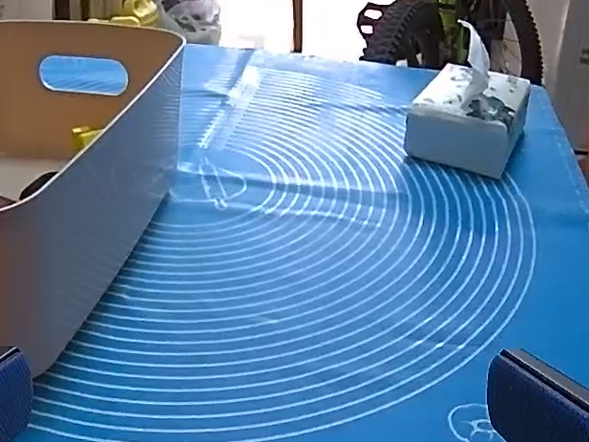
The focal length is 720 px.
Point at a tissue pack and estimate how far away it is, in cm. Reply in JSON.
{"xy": [462, 125], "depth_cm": 58.3}
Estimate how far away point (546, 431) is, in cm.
10.6
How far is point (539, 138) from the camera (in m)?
0.670
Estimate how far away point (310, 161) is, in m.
0.610
